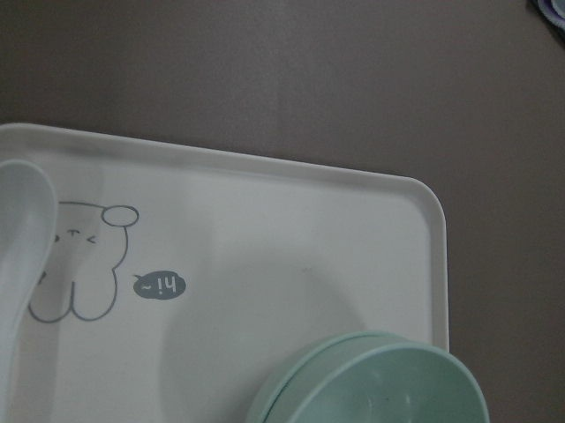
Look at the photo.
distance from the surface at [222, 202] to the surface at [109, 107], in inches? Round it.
3

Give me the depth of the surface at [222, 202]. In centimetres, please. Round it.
25

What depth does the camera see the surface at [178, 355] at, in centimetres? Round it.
23

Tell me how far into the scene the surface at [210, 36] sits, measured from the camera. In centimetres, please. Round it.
26

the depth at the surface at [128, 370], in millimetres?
222

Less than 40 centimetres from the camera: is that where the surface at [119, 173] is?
Yes

